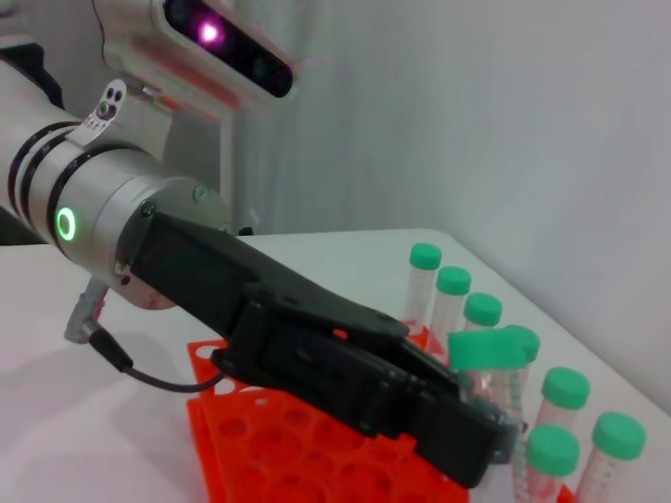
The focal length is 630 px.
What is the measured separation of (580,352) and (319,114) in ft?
2.27

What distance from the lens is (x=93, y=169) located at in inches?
9.97

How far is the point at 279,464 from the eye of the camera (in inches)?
13.33

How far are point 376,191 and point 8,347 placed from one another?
58.9cm

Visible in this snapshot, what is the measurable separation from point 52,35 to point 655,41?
126.7cm

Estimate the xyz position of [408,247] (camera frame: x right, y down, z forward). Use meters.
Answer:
(0.077, -0.006, 0.740)

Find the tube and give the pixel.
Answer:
(494,346)

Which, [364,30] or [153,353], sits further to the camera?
[364,30]

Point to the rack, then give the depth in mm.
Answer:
(274,440), 353 mm

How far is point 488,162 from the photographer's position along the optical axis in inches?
28.11

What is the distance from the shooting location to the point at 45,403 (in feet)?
1.44

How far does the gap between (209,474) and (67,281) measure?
0.908ft

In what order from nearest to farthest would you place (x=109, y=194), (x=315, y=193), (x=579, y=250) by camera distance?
1. (x=109, y=194)
2. (x=579, y=250)
3. (x=315, y=193)

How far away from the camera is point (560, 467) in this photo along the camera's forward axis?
27.0 centimetres

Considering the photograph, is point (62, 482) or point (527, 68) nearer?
point (62, 482)

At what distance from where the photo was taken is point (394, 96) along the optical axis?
88.2cm

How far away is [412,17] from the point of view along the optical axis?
2.700 feet

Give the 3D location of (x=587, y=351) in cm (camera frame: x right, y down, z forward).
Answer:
(22.6, 9.1, 59.1)

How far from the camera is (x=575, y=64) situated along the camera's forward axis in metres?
0.58
